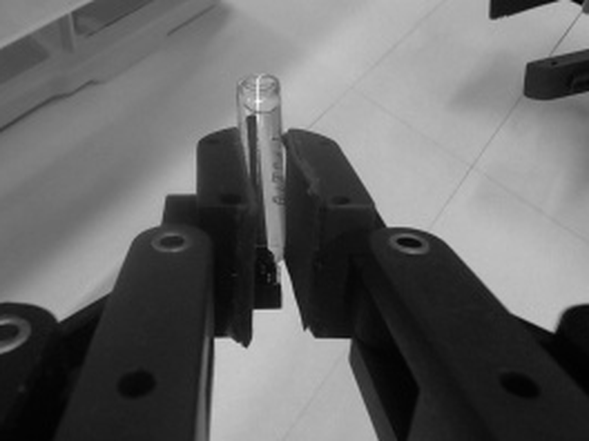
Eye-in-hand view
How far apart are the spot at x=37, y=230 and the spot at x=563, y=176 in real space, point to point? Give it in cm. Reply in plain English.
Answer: Best guess: 32.2 cm.
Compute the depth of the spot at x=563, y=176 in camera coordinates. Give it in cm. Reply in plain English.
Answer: The depth is 33.9 cm.
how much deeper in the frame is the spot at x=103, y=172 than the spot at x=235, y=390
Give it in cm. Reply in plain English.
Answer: The gap is 3.9 cm.
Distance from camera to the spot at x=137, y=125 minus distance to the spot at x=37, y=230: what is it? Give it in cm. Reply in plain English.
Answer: My estimate is 4.9 cm.
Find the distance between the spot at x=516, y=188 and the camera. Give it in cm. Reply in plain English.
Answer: It's 32.2 cm away.
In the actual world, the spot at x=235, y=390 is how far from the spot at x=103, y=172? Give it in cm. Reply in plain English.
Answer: Roughly 13.1 cm.
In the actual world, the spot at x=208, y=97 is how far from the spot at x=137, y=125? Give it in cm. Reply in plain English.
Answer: About 5.1 cm, straight-line.
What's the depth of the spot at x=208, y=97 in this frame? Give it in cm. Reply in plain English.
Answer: That's 29.7 cm.
